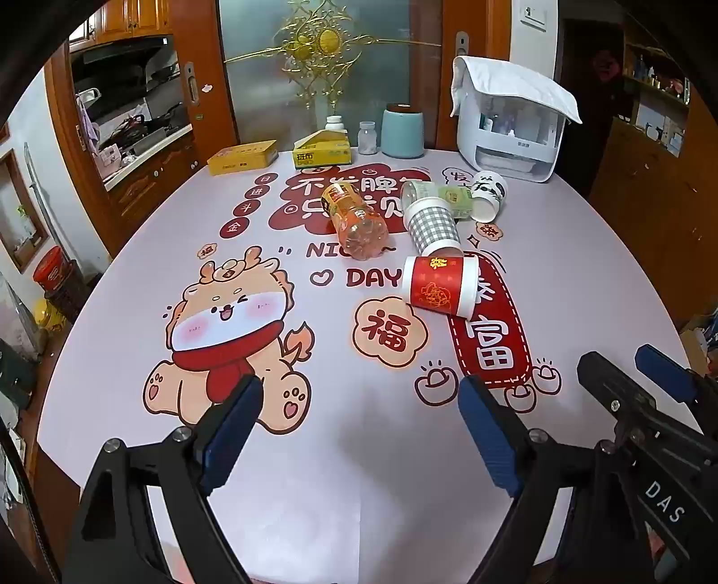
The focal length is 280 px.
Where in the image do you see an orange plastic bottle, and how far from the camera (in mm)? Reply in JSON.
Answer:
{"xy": [355, 220], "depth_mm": 328}

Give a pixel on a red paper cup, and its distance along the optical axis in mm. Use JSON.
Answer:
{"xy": [438, 288], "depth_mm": 270}

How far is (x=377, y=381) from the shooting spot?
25.8 cm

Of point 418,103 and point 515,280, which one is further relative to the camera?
point 418,103

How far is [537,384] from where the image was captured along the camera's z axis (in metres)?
0.24

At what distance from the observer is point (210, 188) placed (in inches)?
22.37

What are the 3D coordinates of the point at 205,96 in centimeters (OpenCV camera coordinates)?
(-44.7, -61.5, 54.8)

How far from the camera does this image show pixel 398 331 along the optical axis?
295 millimetres

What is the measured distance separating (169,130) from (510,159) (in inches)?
82.64

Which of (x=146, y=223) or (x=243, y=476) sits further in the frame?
(x=146, y=223)

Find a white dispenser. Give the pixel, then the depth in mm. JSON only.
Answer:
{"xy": [512, 126], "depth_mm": 486}

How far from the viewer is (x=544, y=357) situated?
0.26m

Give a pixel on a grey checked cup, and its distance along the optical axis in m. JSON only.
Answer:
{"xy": [433, 225], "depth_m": 0.323}

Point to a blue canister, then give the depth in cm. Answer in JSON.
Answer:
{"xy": [403, 133], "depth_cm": 56.8}

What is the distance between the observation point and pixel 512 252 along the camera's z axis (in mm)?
380

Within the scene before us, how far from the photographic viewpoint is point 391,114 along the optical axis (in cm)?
54.2

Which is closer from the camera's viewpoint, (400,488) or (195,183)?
(400,488)

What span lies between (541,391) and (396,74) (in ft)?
2.62

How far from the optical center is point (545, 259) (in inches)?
14.61

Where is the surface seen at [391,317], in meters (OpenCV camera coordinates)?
(0.039, 0.015, 0.306)

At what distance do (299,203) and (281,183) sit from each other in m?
0.12

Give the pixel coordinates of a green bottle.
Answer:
[446, 194]

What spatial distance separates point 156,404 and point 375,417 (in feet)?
0.79
